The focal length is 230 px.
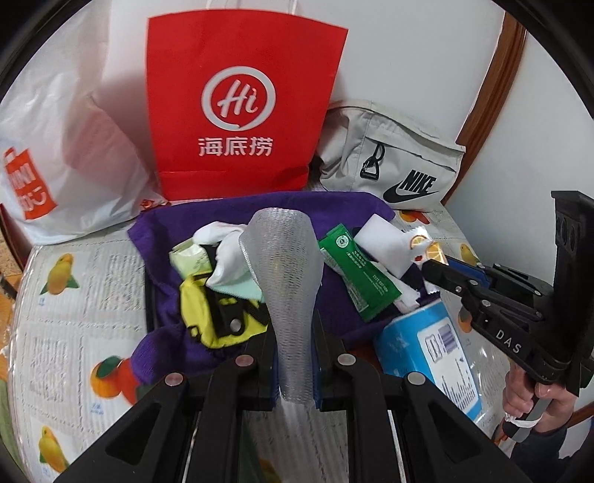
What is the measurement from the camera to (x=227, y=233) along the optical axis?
0.203 m

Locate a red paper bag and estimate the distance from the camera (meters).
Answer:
[237,104], 0.216 meters

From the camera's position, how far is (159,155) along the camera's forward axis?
244 millimetres

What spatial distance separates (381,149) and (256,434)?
405 mm

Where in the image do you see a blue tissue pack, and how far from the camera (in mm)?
(430, 353), 180 mm

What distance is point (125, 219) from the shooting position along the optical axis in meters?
0.251

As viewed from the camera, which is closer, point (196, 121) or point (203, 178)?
point (196, 121)

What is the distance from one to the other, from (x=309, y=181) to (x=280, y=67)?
0.230 meters

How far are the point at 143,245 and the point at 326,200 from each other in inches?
10.04

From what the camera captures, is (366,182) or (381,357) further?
(366,182)

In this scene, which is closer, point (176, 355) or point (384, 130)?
point (176, 355)

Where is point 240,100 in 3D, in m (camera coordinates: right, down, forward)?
(-0.061, -0.181, 0.212)

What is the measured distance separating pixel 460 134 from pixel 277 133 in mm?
569

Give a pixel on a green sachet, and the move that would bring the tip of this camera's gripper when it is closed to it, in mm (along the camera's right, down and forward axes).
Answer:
(352, 271), offset (73, -18, 142)

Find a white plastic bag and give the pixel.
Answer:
(63, 149)

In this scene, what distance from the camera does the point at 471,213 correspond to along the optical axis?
0.518 meters

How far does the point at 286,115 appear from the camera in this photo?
242 millimetres

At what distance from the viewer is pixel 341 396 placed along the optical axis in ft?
0.206

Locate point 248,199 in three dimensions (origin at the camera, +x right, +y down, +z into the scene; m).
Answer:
(-0.058, -0.076, 0.286)

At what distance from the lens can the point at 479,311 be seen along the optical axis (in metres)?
0.103

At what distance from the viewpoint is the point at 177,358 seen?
177 millimetres
